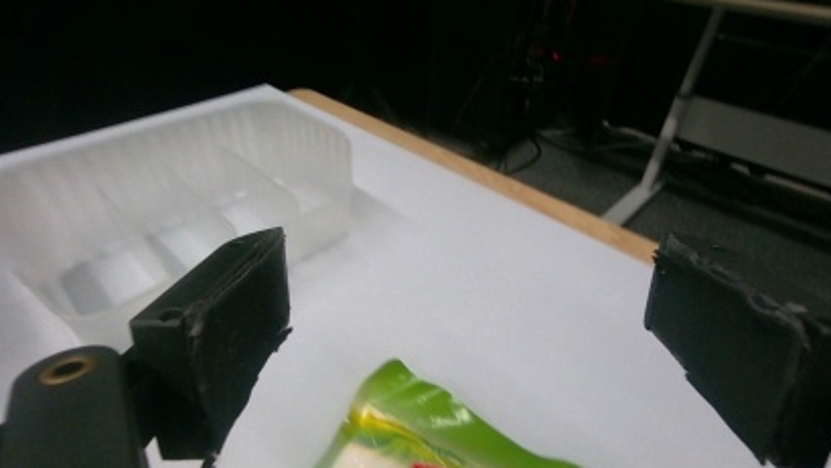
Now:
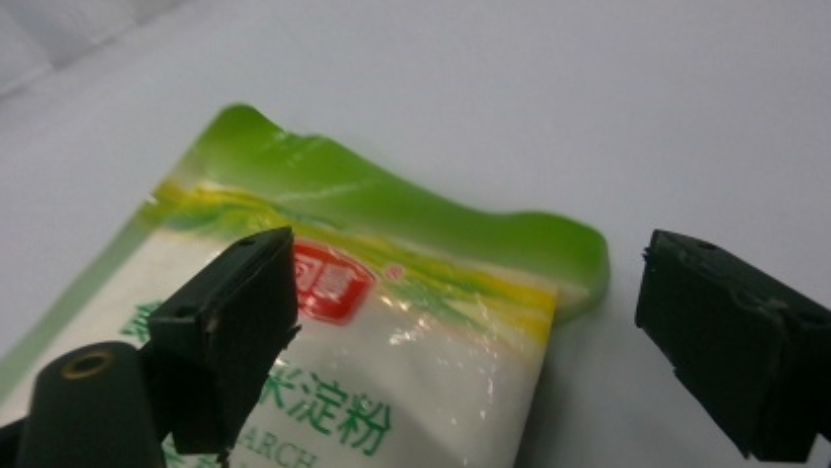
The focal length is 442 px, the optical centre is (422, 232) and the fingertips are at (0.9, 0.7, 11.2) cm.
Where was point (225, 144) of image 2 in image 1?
[382, 382]
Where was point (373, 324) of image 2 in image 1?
out of view
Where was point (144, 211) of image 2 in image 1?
[343, 428]
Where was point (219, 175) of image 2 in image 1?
[376, 401]
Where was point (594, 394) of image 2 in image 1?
out of view
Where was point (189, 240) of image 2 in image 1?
[377, 455]
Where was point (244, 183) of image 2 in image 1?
[392, 411]
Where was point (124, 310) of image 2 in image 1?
out of view
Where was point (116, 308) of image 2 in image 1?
out of view
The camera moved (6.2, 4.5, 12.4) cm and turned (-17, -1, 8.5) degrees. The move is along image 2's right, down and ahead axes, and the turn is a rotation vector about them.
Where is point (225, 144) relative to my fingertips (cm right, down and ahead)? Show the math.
Match in image 1: (382, 382)
Lens distortion: small
With the camera's turn undone = (382, 382) rotated by (17, 1, -8.5) degrees = (404, 249)
Disparity in x = 404 − 225 = 179 px
Pixels from centre = 404 − 422 = -18 px
Depth = (focal length × move right − pixels from centre × move ahead) / disparity = (442 × 6.2 − (-18) × 12.4) / 179 = (2740.4 − (-223.2)) / 179 = 2963.6 / 179 = 16.6 cm
Right of the camera = (x − centre x) × depth / focal length = (225 − 422) × 16.6 / 442 = -7.4 cm
Down from the camera = (y − centre y) × depth / focal length = (144 − 232) × 16.6 / 442 = -3.3 cm
Offset = (right, down, depth) − fingertips = (-7.4, -3.3, 16.6) − (0.9, 0.7, 11.2) = (-8.3, -4.0, 5.4) cm
Would the fingertips close on that exact spot? no
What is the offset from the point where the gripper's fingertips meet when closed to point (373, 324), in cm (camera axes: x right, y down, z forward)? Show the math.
Match in image 1: out of view, so can't triangulate
Depth by eye ≈ 11.3 cm
Right of the camera = (x − centre x) × depth / focal length = (373 − 422) × 11.3 / 442 = -1.3 cm
Down from the camera = (y − centre y) × depth / focal length = (324 − 232) × 11.3 / 442 = 2.4 cm
Offset = (right, down, depth) − fingertips = (-1.3, 2.4, 11.3) − (0.9, 0.7, 11.2) = (-2.2, 1.7, 0.1) cm
Would the fingertips close on that exact spot? maybe
